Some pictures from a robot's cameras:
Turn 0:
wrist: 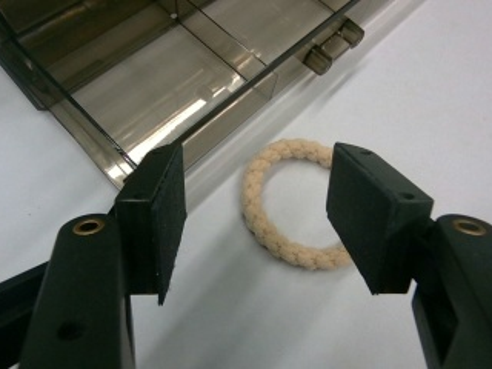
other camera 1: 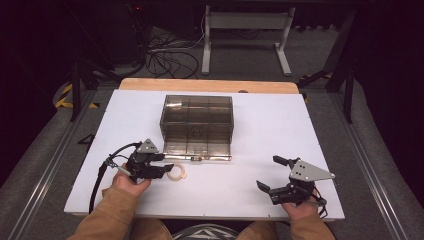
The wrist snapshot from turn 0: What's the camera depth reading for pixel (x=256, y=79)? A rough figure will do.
130 millimetres

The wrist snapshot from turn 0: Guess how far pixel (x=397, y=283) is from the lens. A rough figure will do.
80 millimetres

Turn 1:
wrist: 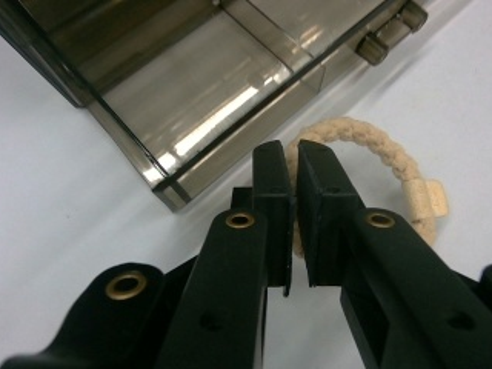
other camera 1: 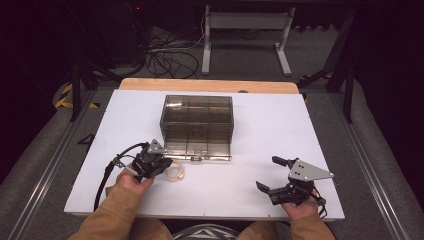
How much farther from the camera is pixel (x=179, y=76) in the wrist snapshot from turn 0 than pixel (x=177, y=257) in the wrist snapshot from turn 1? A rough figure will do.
33 millimetres

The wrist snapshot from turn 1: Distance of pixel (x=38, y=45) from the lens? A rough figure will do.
117 millimetres

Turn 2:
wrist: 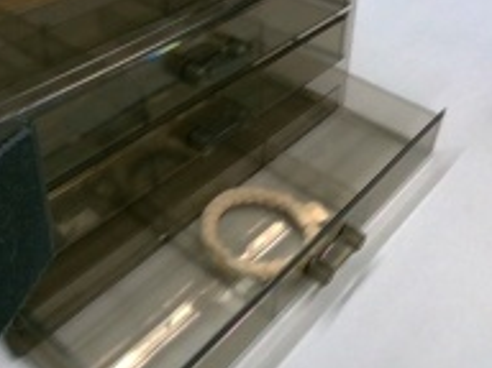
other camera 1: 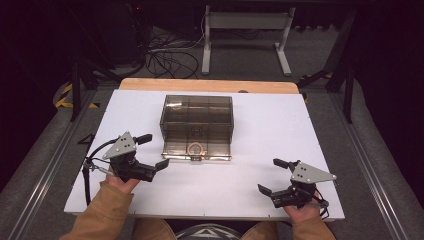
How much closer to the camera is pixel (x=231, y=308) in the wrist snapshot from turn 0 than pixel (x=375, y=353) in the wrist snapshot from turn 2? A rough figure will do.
104 millimetres

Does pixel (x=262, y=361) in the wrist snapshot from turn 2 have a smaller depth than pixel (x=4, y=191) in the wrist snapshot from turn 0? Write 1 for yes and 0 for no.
0

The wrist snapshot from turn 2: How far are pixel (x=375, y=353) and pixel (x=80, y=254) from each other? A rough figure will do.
127 millimetres

